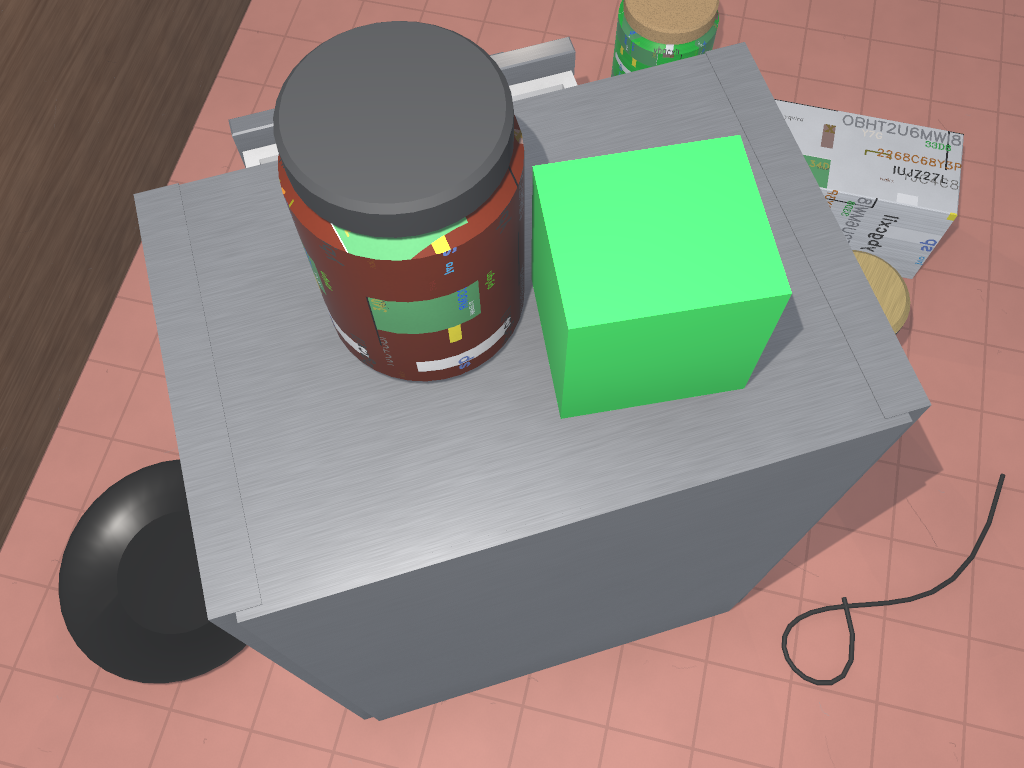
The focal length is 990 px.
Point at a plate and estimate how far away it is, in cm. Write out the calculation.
Position in the image: (141, 583)
Opposite edges: (104, 492), (172, 681)
Apparent size = √((172 - 104)² + (681 - 492)²) = 201 px
Physical size ≈ 13.8 cm
Depth = focal length × physical size / apparent size = 990 × 13.8 / 201 = 68.0 cm
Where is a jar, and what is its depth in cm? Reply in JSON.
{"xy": [407, 194], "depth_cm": 25.5}
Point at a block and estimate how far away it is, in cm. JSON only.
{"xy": [653, 274], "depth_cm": 28.8}
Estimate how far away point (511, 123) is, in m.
0.265
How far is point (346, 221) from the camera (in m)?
0.262
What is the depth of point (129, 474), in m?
0.676
